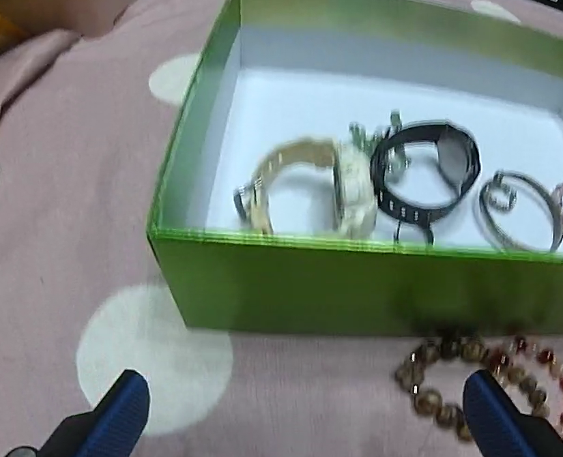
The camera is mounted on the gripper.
* **Euclidean distance the surface at 444,305 to the surface at 222,322:** 9.0 centimeters
* **closer one (the surface at 150,67, the surface at 126,7):** the surface at 150,67
* **closer to viewer the surface at 444,305 vs the surface at 344,234:** the surface at 444,305
* **closer one (the surface at 433,200, the surface at 222,322):** the surface at 222,322
